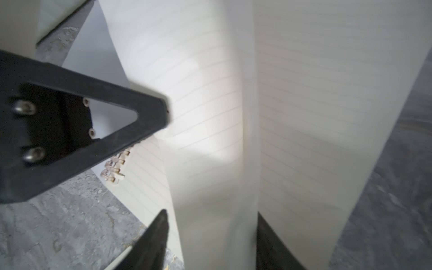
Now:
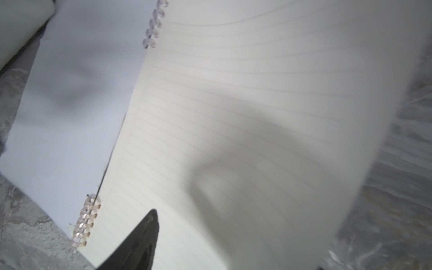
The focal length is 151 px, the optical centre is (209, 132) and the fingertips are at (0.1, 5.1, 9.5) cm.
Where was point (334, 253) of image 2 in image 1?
[395, 196]
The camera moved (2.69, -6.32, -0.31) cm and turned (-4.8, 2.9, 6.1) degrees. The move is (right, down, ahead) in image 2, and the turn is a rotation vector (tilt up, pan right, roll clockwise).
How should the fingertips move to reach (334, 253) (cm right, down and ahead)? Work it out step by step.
In image 1: (395, 196)
Lens distortion: small
With the camera's turn undone = (395, 196) rotated by (4.8, -2.9, -6.1) degrees = (377, 161)
Disparity in y = 161 - 253 = -92 px
Pixels from centre = 161 - 132 = 29 px
Depth = (focal length × move down - pixels from centre × move ahead) / disparity = (151 × (-6.32) - 29 × (-0.31)) / (-92) = (-954.32 - (-8.99)) / (-92) = -945.33 / (-92) = 10.3 cm
Right of the camera ≈ 8.5 cm
Down from the camera ≈ 7.7 cm
From the fingertips = (right, down, depth) - fingertips = (8.5, 7.7, 10.3) - (0.1, 5.1, 9.5) = (8.4, 2.6, 0.8) cm
Is that point where the fingertips would close? no
